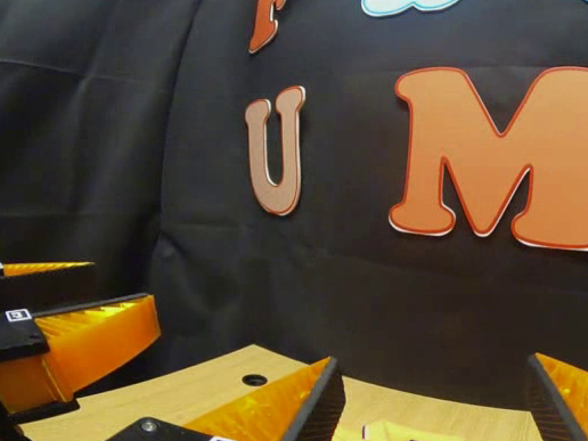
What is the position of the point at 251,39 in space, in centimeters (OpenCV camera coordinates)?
(-15.6, -53.8, 88.5)

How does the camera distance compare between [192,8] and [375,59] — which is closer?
[375,59]

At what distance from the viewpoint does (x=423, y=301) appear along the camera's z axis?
1.917 feet

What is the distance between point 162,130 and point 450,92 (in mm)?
839

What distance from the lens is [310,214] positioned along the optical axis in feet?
2.43

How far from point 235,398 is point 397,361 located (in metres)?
0.33

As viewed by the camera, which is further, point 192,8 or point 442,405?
point 192,8

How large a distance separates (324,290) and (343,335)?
0.11 metres

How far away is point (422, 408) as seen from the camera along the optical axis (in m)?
0.57

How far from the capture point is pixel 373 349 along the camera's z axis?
26.20 inches

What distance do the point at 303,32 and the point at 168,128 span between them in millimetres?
541

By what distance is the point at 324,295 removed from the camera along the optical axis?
730 mm

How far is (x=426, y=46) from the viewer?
1.823 feet

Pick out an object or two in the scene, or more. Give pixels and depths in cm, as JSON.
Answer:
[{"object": "table", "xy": [197, 392], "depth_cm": 63.2}]

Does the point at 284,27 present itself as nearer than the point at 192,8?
Yes

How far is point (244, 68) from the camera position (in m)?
0.89

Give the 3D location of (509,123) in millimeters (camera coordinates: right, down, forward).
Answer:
(316, -169, 460)

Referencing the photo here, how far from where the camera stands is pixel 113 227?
0.93m
